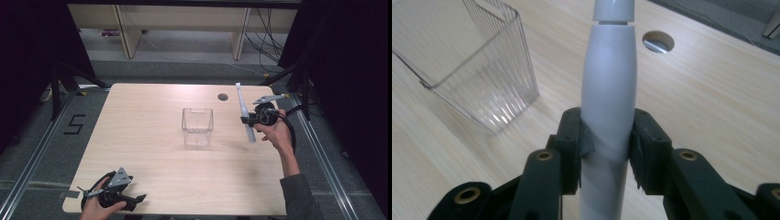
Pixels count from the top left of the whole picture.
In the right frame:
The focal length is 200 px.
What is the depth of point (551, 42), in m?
0.31
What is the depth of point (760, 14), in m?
1.16
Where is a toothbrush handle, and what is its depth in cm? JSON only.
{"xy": [609, 82], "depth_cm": 8.1}
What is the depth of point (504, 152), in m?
0.23
